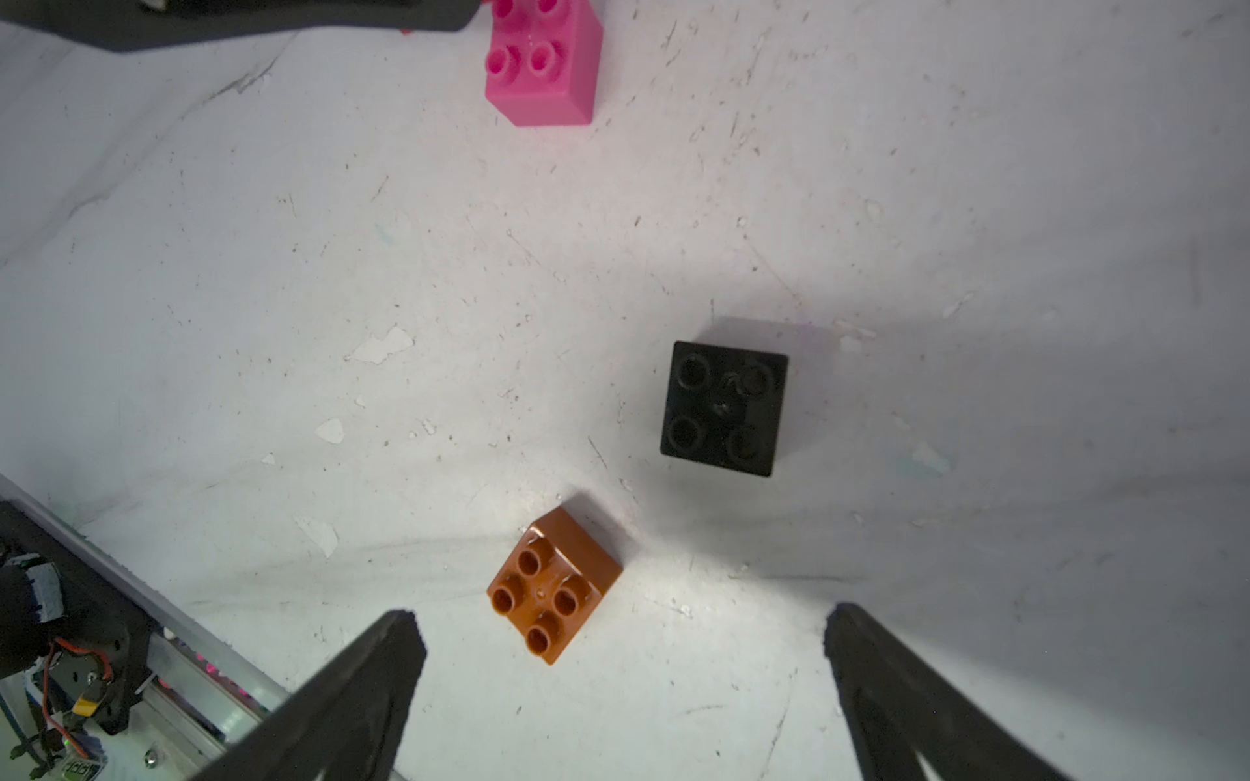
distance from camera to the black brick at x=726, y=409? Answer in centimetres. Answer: 12.1 cm
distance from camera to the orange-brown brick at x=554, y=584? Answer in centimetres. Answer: 14.2 cm
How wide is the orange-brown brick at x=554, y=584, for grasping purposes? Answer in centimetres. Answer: 3.1 cm
